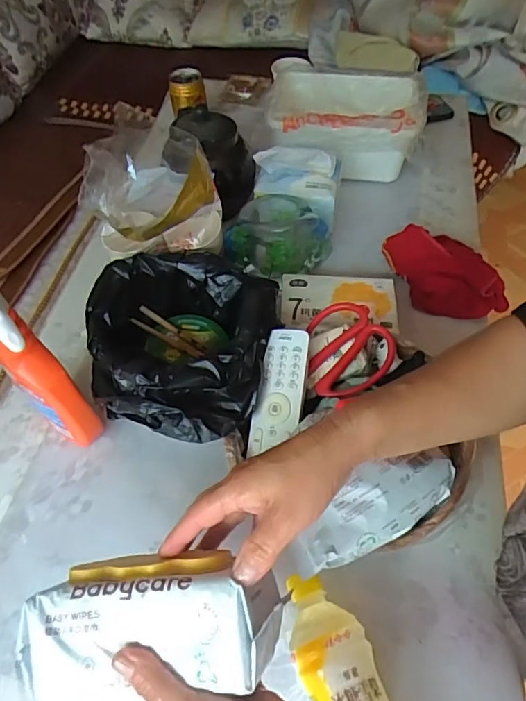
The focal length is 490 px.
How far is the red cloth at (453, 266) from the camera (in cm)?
66.9
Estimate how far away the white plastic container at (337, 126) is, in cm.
82.3
